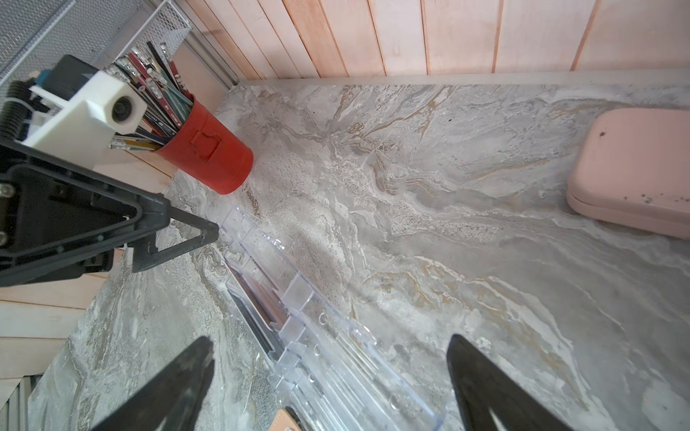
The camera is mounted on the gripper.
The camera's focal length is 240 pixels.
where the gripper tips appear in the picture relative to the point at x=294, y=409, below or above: above
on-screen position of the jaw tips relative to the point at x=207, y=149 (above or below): below
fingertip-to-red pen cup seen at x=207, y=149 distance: 33.7 centimeters
